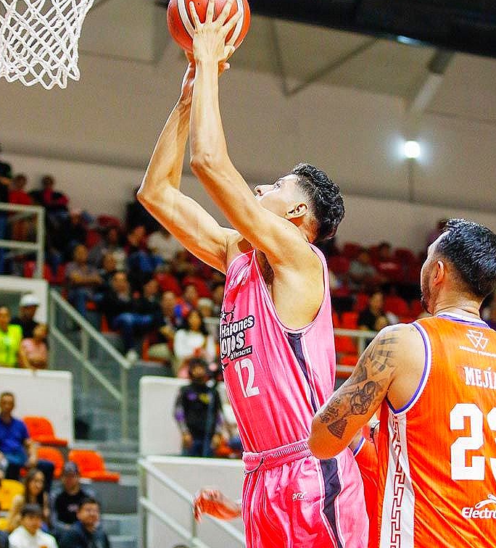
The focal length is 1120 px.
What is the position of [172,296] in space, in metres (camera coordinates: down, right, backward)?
(0.29, -1.01, -14.81)

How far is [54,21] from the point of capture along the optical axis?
5.16m

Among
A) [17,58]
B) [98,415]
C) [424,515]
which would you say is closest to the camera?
[424,515]

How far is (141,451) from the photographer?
41.6ft

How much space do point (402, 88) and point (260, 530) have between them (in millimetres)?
17597

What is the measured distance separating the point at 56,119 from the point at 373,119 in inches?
233

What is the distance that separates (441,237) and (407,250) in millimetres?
16689

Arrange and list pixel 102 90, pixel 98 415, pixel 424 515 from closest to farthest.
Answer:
pixel 424 515
pixel 98 415
pixel 102 90

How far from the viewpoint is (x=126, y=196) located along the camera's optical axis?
18.5 meters

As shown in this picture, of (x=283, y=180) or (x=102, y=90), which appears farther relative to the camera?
(x=102, y=90)

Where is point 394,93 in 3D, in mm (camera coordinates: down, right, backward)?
(-3324, 2709, -20625)

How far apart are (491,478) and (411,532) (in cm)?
29

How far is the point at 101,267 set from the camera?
16220 millimetres

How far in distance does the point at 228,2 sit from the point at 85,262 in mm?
12379

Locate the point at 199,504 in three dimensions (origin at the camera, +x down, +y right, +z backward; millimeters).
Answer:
(839, -175, -4040)

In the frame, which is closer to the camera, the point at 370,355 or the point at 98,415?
the point at 370,355

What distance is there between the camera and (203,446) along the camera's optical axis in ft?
41.0

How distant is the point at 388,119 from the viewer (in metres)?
20.6

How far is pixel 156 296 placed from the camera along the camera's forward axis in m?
15.5

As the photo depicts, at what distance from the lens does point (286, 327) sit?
148 inches

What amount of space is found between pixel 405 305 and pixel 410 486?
49.6ft

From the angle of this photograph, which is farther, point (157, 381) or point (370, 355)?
point (157, 381)

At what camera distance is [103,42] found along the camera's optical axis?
1835 centimetres
